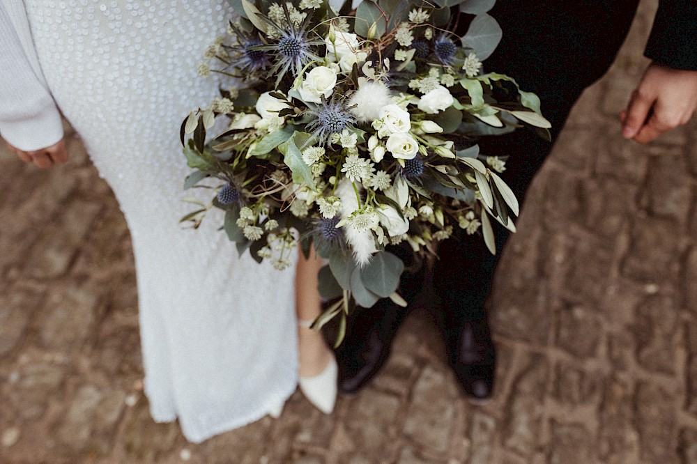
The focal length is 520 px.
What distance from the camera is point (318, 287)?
3.59ft

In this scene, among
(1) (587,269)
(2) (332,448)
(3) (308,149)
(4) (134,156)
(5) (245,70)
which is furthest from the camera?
(1) (587,269)

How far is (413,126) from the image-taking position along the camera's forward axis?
2.92ft

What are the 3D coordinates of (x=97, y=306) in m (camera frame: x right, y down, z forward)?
(-1.04, 0.31, 2.18)

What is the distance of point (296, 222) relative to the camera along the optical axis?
1015mm

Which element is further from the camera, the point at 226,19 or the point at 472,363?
the point at 472,363

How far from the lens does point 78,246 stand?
2363 millimetres

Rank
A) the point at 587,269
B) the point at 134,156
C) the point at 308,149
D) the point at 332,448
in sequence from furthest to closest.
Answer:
the point at 587,269
the point at 332,448
the point at 134,156
the point at 308,149

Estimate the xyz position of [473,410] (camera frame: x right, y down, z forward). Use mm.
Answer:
(455, 650, 1906)

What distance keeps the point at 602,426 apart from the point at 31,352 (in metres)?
2.16

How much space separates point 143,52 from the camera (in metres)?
1.07

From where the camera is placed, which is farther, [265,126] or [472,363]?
[472,363]

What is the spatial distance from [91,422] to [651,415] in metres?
2.00

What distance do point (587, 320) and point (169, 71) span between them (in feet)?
5.88

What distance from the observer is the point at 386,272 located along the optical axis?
1007 millimetres

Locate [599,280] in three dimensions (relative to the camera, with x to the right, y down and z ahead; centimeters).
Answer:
(105, 20, 220)

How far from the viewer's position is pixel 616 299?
214 centimetres

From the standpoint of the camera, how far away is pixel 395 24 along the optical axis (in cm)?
93

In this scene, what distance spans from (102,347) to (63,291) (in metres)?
0.34

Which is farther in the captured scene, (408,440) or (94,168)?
(94,168)

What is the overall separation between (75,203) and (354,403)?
163 centimetres

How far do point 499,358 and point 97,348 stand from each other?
5.16ft

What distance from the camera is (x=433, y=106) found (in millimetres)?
864
